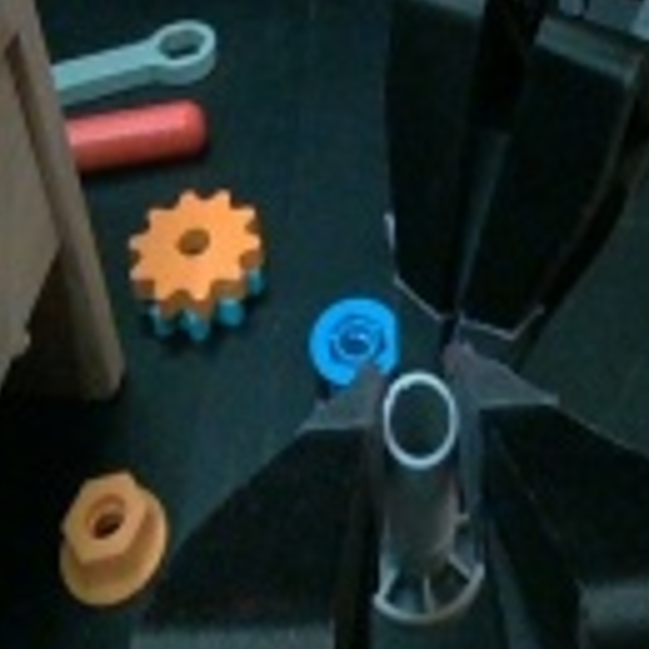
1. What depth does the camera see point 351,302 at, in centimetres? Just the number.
30.1
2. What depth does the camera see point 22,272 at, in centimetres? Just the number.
23.8
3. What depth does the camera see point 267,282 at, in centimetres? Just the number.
32.7
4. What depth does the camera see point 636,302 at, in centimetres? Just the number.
30.4
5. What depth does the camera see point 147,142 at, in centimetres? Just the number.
36.9
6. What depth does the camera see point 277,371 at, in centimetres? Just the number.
30.0
